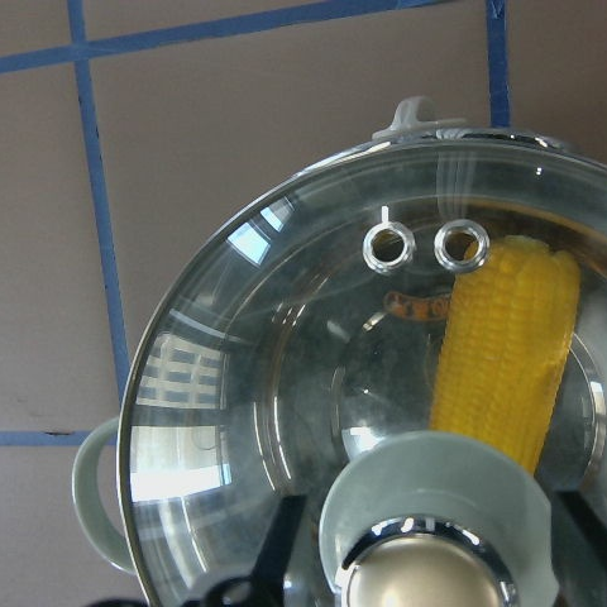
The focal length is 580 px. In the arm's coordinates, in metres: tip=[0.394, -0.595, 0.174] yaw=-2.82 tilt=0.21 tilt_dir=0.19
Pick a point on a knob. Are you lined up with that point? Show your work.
Knob: at (421, 583)
Spot straight below the gripper: (429, 519)
Offset right in the picture ≈ 0.001 m
Offset up in the picture ≈ -0.008 m
Picture right, in the arm's axes = (cos(yaw), sin(yaw)) = (cos(-2.82), sin(-2.82)) = (-0.949, -0.316)
Picture up, in the arm's axes = (-sin(yaw), cos(yaw)) = (0.316, -0.949)
Move = offset right × picture right + offset up × picture up = 0.001 × (-0.949, -0.316) + (-0.008) × (0.316, -0.949) = (-0.003, 0.007) m
Goal = tip + move = (0.394, -0.595) + (-0.003, 0.007) = (0.391, -0.588) m
Length of the move = √((-0.003)² + 0.007²) = 0.008 m
Lined up (within 0.02 m)? 0.008 < 0.02, so yes
